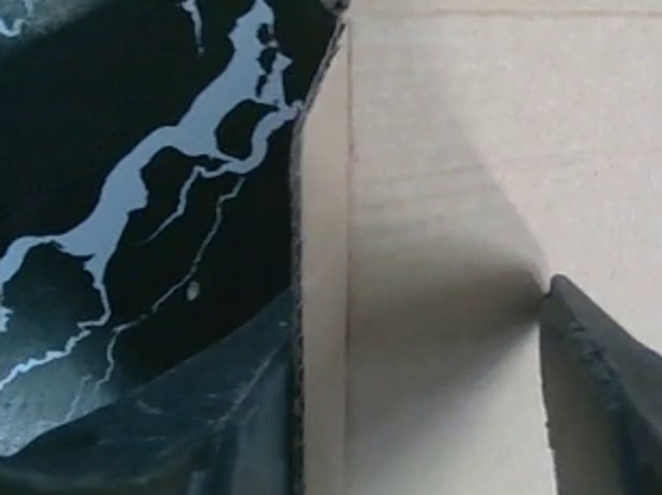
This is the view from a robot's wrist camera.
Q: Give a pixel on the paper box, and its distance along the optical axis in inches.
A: 637,95, 5.5 in
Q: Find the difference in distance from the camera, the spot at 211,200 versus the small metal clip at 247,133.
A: I can't find the small metal clip in this picture.
